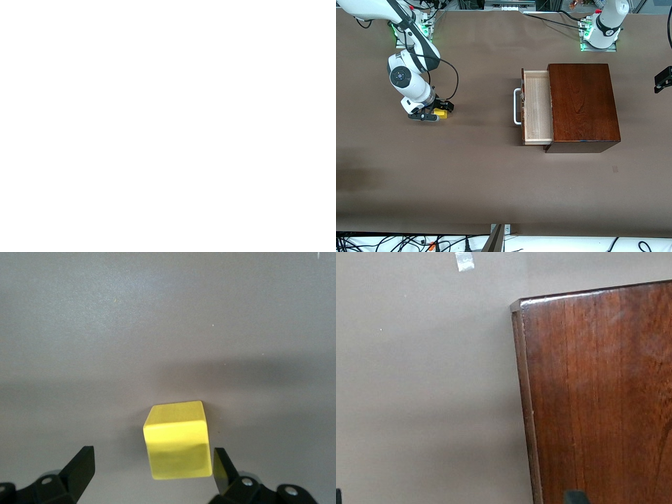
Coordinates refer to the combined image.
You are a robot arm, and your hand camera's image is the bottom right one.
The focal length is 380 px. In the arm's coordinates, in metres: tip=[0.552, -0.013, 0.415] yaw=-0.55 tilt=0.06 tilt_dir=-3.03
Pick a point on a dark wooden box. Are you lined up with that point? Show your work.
Dark wooden box: pixel (659, 430)
Spot straight below the gripper: (483, 363)
Offset right in the image ≈ 0.181 m
Offset up in the image ≈ -0.040 m
Image right, in the arm's axes = (cos(yaw), sin(yaw)) = (cos(-0.55), sin(-0.55)) = (0.853, -0.523)
Image up, in the arm's axes = (-sin(yaw), cos(yaw)) = (0.523, 0.853)
Move = offset right × image right + offset up × image up = 0.181 × (0.853, -0.523) + (-0.040) × (0.523, 0.853) = (0.133, -0.129) m
Target = tip + move = (0.552, -0.013) + (0.133, -0.129) = (0.685, -0.142) m
Length of the move = √(0.133² + (-0.129)²) = 0.185 m
Lined up (within 0.02 m)? 0.185 ≥ 0.02, so no
